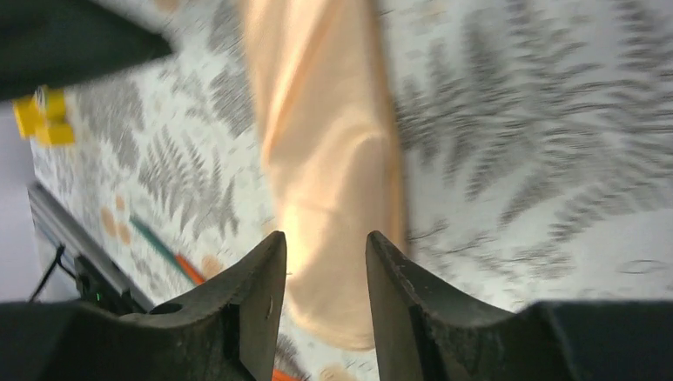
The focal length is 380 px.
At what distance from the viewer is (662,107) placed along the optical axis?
0.433ft

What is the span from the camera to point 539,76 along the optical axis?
0.497ft

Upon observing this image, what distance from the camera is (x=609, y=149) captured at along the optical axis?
0.144 m

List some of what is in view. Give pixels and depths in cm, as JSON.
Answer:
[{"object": "case", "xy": [329, 136], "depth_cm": 20.7}]

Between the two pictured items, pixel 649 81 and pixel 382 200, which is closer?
pixel 649 81

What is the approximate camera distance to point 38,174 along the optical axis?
588 millimetres

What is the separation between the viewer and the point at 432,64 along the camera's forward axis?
0.175m

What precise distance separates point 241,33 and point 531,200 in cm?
19.8

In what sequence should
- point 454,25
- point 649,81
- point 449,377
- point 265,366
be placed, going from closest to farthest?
point 449,377 < point 265,366 < point 649,81 < point 454,25

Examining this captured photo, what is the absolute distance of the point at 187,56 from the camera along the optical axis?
283mm

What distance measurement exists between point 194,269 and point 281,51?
0.769 ft

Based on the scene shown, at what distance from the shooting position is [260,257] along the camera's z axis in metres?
0.111

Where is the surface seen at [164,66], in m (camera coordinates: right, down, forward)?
(-0.141, -0.102, 0.304)

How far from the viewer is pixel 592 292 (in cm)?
15.8

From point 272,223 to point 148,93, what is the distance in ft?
0.573

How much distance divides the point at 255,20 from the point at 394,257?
17.4 cm

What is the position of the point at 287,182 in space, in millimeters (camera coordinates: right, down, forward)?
(-30, -5, 228)

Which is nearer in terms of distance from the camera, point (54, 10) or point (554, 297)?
point (54, 10)
